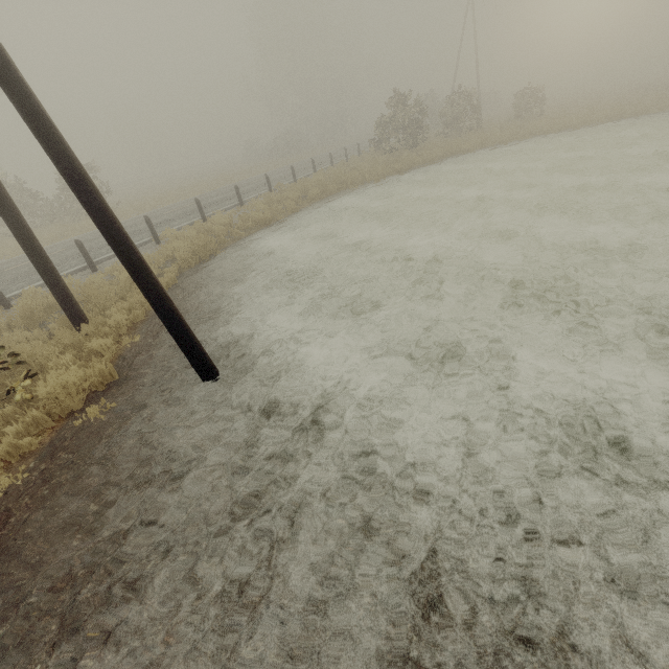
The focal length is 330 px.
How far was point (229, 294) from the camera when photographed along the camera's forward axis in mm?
7922

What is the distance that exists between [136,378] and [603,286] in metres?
7.94

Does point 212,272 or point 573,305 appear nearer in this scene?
point 573,305

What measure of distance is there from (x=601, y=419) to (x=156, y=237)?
14.0 metres

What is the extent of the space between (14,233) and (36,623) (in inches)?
231

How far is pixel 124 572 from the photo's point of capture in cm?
293

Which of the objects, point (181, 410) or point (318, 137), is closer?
point (181, 410)

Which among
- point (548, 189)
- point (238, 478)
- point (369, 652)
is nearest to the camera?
point (369, 652)

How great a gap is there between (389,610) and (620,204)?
1106 centimetres

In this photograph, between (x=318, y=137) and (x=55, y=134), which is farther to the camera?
(x=318, y=137)

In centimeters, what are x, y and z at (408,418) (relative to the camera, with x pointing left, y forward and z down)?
(-86, 392, 99)

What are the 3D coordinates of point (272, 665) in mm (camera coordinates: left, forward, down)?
(423, 2273, 2249)

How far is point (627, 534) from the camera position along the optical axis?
8.55 feet

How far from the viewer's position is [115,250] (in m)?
4.26

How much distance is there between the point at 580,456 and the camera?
3.21 m

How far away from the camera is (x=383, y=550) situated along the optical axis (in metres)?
2.78

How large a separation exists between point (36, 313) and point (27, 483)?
502cm

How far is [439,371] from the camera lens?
452 centimetres

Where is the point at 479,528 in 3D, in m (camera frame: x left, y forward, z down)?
(-1.21, 2.81, 1.63)

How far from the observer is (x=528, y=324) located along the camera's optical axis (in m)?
5.11

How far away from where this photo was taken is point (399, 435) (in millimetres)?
3736

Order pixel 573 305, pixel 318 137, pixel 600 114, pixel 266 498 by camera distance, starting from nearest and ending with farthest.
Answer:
pixel 266 498
pixel 573 305
pixel 600 114
pixel 318 137

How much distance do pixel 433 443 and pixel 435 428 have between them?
0.73ft
